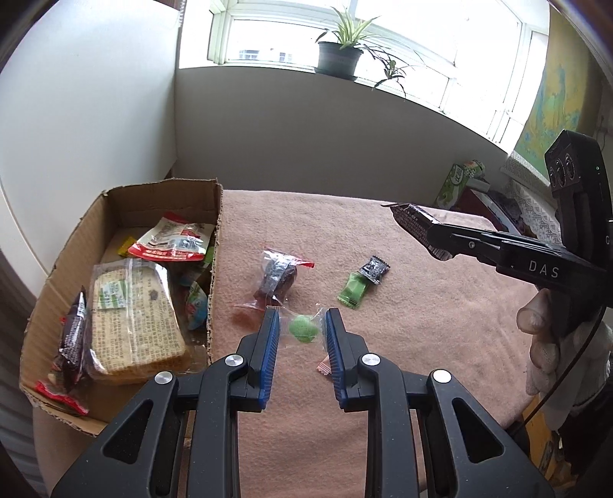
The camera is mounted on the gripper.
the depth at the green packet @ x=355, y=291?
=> Roughly 24.9 centimetres
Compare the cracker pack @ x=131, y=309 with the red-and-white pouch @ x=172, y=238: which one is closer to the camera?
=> The cracker pack
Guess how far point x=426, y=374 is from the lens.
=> Roughly 19.0 centimetres
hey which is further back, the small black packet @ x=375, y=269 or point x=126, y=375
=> The small black packet @ x=375, y=269
